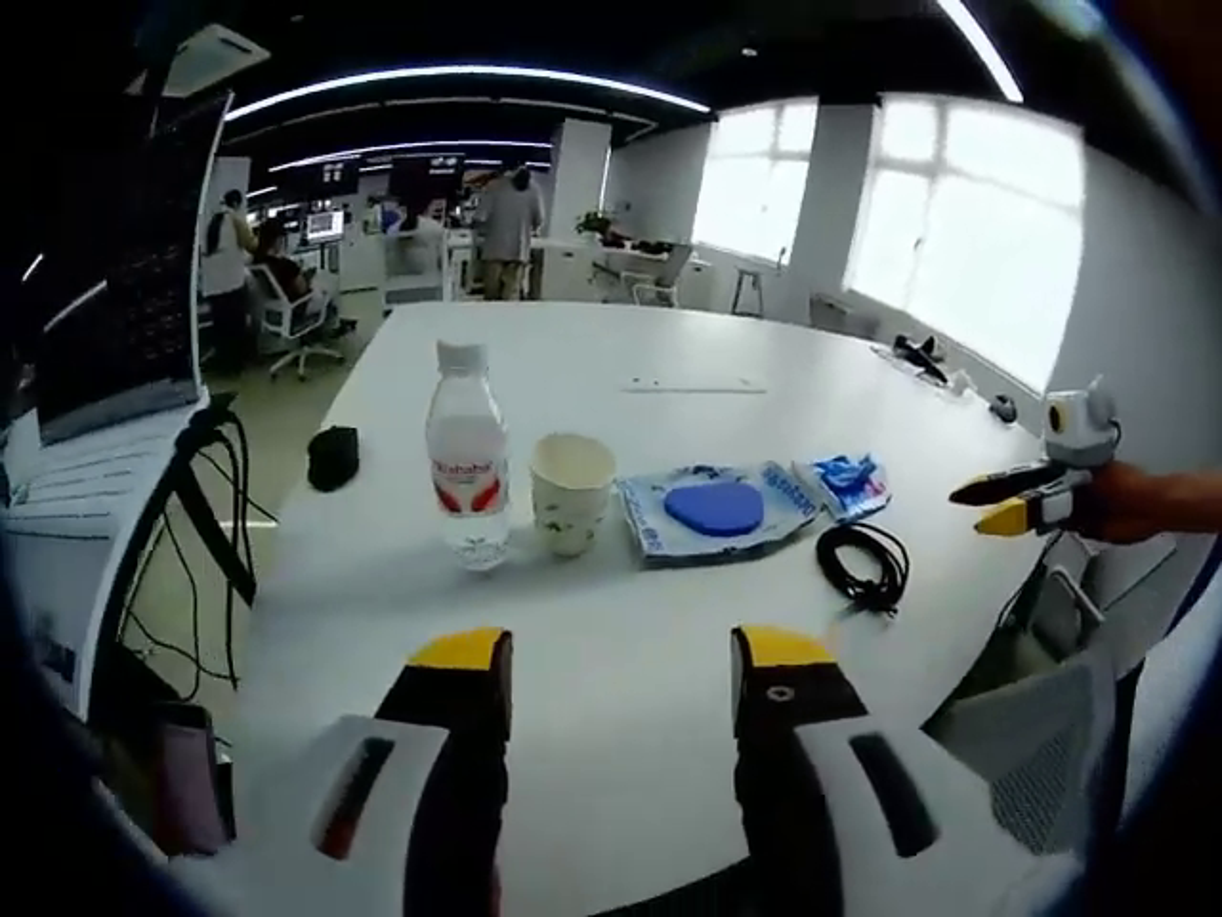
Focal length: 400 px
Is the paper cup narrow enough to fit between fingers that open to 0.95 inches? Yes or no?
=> No
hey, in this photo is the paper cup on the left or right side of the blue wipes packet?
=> left
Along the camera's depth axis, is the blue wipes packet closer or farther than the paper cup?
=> farther
